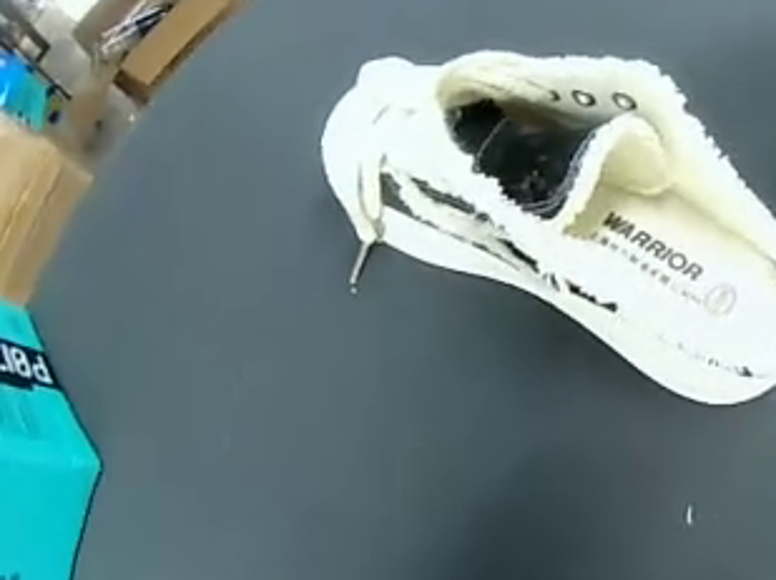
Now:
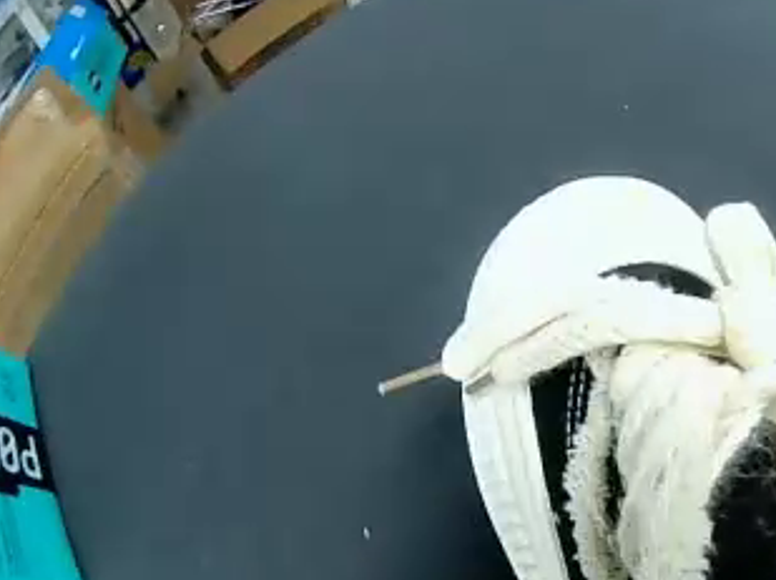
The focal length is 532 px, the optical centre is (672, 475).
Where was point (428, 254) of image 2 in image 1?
hidden
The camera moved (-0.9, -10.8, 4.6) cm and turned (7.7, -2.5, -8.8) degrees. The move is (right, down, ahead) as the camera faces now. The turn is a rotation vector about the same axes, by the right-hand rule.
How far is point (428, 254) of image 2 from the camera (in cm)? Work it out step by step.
Same point in image 1: hidden, so can't triangulate
Depth by eye ≈ 20.9 cm
